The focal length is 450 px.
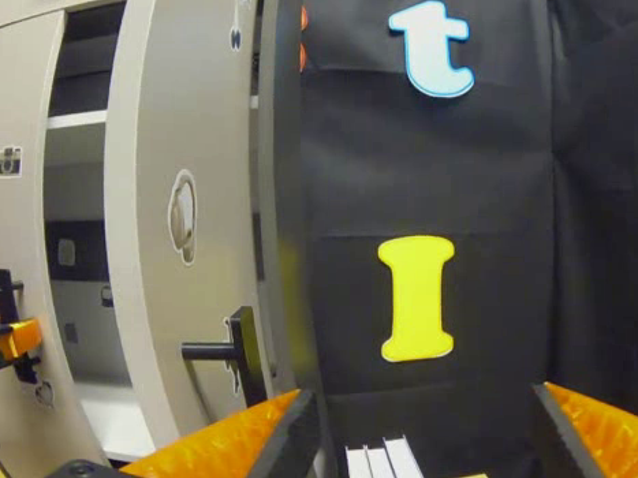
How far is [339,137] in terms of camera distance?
0.763 metres

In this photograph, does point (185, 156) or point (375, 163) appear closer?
point (185, 156)

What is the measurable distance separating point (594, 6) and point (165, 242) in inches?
37.54

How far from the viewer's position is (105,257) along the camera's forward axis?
657 mm

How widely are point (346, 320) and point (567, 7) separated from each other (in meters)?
0.907

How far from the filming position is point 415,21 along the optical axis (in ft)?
2.525

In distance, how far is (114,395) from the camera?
59.9 cm

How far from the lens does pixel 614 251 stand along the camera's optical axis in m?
0.656

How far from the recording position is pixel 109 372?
657 millimetres

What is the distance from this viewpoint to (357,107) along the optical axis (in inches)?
30.18

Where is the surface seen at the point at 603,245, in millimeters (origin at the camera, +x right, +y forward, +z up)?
(516, 683, -24)

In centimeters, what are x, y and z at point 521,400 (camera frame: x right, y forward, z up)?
(39.6, 78.6, -39.6)

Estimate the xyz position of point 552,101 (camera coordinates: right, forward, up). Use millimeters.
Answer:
(504, 815, 340)

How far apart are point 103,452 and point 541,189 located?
90.4 centimetres

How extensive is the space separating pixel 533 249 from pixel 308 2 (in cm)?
73.3

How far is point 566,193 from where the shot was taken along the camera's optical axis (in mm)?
782

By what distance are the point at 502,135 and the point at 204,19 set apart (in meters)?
0.728

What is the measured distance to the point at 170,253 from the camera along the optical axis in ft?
0.595

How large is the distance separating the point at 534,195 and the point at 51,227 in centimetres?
91.1

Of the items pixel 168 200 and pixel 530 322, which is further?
pixel 530 322

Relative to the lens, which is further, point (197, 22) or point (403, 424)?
point (403, 424)
